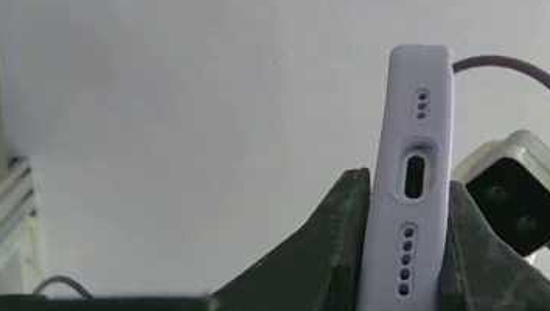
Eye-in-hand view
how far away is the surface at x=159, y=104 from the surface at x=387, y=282 79.6 centimeters
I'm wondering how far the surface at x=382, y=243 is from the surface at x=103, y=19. 78.3 centimeters
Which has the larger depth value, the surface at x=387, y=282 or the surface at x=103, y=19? the surface at x=103, y=19
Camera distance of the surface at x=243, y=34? 82.8 centimeters
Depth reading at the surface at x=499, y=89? 84.2 centimeters
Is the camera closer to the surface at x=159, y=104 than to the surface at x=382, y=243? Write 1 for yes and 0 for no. 0
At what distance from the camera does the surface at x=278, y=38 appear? 82.8 centimeters
